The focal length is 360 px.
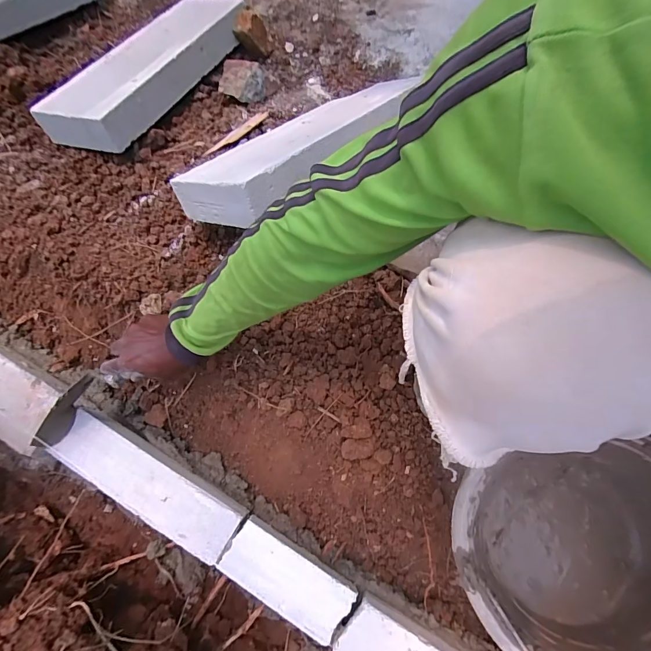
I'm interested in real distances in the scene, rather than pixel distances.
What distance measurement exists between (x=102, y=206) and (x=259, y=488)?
2.117 ft

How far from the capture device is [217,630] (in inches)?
21.32

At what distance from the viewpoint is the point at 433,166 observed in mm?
202

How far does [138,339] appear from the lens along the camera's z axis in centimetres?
49.1

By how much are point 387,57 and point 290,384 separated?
989 mm

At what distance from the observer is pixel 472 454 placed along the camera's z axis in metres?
0.21

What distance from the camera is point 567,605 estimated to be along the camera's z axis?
423mm

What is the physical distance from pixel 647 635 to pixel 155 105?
1209mm

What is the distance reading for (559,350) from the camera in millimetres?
155

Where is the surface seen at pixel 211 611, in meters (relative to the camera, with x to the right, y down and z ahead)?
(-0.172, 0.432, 0.547)

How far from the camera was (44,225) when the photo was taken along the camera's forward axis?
2.335 ft

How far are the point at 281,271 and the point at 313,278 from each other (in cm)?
3.4

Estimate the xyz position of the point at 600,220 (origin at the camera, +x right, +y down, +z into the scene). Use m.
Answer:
(0.108, -0.041, 0.143)

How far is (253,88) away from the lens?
0.94 m

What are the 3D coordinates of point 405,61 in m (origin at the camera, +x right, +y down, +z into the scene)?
(0.223, -0.731, 1.006)

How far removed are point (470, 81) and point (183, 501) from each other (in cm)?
60.2

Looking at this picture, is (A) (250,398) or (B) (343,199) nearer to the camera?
(B) (343,199)

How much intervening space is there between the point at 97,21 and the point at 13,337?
1.11 meters

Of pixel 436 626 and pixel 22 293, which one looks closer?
pixel 436 626

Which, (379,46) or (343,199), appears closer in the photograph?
(343,199)

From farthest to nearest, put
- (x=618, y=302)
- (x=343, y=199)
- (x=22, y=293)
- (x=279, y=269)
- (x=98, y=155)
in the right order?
1. (x=98, y=155)
2. (x=22, y=293)
3. (x=279, y=269)
4. (x=343, y=199)
5. (x=618, y=302)

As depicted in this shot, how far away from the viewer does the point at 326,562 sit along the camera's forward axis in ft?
1.88

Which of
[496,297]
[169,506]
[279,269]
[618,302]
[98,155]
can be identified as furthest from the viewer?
[98,155]
